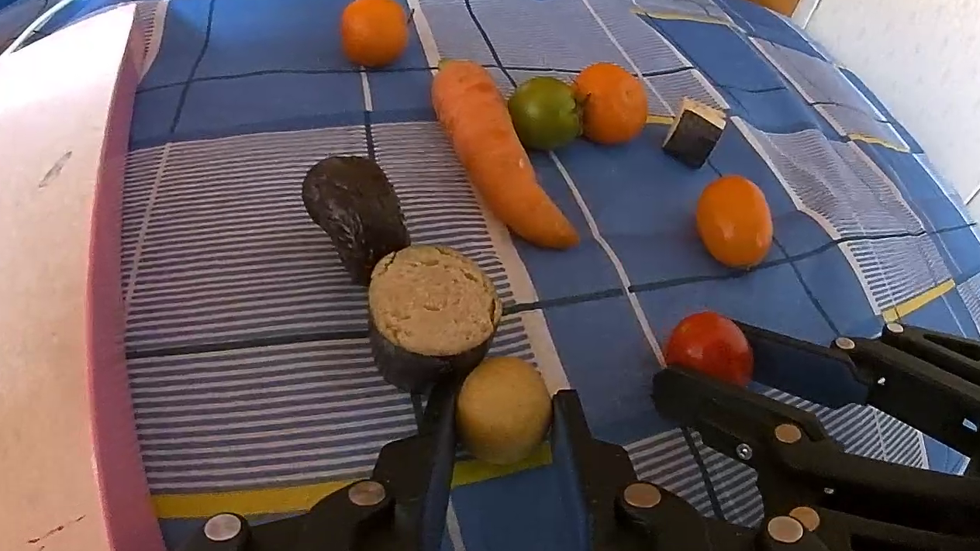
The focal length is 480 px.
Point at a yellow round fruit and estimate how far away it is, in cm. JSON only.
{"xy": [502, 408], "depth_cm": 10.7}
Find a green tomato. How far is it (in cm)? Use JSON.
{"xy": [544, 111], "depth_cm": 18.9}
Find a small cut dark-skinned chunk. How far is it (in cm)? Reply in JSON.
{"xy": [695, 135], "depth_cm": 20.8}
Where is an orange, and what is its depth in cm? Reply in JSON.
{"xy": [612, 103], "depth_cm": 20.0}
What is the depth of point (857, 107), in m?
0.381
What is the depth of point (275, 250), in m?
0.147
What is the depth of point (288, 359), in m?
0.125
